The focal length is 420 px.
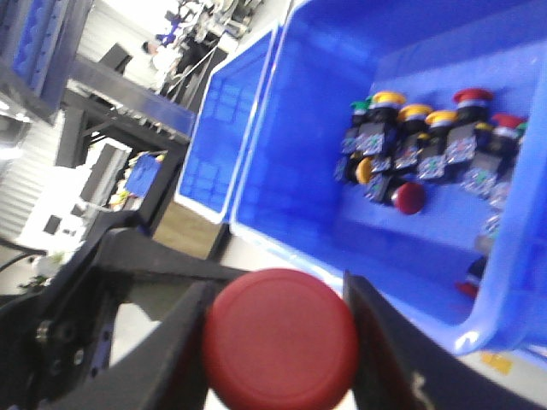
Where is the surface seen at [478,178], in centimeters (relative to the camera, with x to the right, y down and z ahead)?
(19.5, -1.6, 40.0)

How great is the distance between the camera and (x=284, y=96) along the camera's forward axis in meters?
0.596

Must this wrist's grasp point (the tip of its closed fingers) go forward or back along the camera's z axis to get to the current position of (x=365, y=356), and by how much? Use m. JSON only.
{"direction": "back", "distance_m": 0.022}

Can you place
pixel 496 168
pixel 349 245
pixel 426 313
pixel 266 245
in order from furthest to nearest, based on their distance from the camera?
pixel 349 245
pixel 266 245
pixel 496 168
pixel 426 313

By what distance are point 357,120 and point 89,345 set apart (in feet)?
1.662

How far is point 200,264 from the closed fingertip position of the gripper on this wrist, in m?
0.069

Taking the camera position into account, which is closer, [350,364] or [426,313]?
[350,364]

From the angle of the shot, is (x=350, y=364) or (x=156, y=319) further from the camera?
(x=156, y=319)

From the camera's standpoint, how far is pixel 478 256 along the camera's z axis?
408 mm

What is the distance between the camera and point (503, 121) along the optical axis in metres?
0.388

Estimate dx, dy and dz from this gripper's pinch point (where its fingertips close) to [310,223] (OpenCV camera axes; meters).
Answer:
(0.056, 0.010, 0.508)

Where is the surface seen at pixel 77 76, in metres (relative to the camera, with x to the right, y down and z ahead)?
(-0.428, -0.263, 0.938)

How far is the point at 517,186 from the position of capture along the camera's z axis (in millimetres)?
214

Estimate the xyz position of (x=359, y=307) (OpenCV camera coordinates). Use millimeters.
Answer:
(20, 26, 98)

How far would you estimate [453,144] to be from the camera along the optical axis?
440 millimetres

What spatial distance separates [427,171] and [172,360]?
43.5cm

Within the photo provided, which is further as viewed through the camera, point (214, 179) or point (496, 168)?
point (214, 179)

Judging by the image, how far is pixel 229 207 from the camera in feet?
2.076

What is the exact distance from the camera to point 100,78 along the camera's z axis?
0.954m

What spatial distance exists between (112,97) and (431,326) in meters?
0.911

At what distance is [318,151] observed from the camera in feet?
2.038

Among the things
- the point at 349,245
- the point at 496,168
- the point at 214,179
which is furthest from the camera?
the point at 214,179

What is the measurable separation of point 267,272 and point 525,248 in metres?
0.154

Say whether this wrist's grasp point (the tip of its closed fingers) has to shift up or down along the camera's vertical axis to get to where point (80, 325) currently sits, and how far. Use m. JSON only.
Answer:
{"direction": "down", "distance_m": 0.021}

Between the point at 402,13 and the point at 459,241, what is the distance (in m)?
0.280

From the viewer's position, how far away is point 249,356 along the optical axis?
9.7cm

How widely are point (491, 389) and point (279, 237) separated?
0.517 metres
